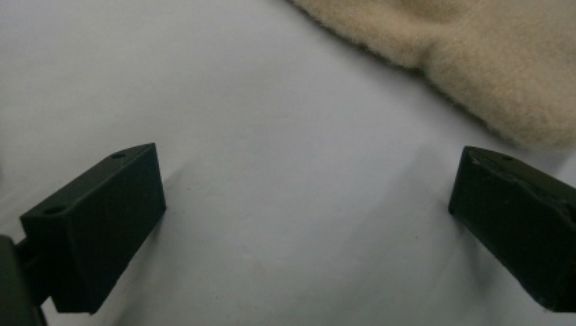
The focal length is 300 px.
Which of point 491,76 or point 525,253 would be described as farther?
point 491,76

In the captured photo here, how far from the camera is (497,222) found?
0.069 meters

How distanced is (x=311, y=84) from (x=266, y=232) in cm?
6.2

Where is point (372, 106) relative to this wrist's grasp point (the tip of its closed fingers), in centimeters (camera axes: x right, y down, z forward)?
(2.3, -2.9, 0.3)

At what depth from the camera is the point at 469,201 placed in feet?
0.255

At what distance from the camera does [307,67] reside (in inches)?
4.83

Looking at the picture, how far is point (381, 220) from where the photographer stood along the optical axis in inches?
3.78

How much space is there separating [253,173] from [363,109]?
0.164ft

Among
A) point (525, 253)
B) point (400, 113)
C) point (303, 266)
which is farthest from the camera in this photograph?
point (400, 113)

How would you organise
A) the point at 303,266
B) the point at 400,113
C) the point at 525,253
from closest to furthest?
the point at 525,253 → the point at 303,266 → the point at 400,113

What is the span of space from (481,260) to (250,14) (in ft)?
0.434

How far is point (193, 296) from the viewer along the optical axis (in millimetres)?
85

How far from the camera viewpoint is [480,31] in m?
0.121

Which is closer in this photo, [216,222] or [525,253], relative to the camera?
[525,253]

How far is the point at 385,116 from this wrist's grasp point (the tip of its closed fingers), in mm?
37

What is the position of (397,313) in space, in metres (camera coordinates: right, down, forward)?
(0.032, 0.044, 0.084)

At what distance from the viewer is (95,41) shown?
0.408 feet

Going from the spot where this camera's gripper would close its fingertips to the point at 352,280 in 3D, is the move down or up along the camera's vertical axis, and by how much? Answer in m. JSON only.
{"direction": "down", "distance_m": 0.029}

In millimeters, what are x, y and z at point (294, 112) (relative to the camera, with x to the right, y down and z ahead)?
(3, -19, 113)

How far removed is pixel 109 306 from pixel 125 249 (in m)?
0.027

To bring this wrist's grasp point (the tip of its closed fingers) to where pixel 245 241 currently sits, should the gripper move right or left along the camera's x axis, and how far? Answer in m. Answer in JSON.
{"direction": "left", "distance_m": 0.024}

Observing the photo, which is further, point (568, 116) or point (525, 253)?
point (568, 116)

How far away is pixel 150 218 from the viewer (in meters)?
0.078

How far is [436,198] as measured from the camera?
10.0 centimetres

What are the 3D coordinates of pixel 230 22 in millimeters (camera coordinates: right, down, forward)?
(-25, -63, 131)

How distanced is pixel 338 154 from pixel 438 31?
0.065 metres

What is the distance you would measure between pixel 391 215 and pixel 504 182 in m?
0.036
